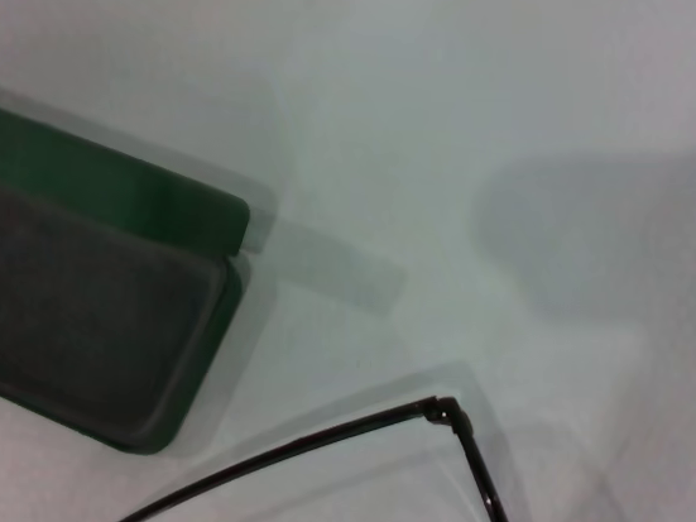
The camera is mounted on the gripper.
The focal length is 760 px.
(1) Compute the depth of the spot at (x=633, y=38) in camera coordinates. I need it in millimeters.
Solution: 268
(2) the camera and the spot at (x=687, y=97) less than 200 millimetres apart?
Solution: No
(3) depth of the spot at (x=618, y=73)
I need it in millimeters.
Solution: 264
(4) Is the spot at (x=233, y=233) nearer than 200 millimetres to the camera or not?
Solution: No
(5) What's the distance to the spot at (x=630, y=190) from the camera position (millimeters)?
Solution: 251
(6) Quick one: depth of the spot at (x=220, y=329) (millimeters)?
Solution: 248
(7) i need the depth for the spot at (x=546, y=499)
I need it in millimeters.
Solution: 226
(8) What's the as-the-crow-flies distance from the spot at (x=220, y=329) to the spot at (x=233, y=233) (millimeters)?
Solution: 33
